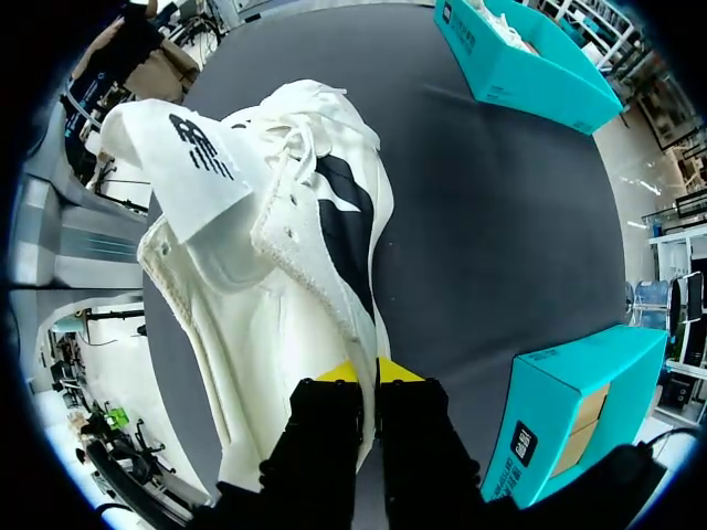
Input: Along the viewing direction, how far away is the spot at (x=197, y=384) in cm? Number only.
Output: 28.5
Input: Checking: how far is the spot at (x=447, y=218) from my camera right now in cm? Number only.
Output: 27.3
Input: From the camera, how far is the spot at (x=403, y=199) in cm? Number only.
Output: 27.7
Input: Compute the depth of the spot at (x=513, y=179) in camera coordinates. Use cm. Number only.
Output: 27.0
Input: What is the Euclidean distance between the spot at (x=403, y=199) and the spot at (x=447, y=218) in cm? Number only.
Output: 6.0
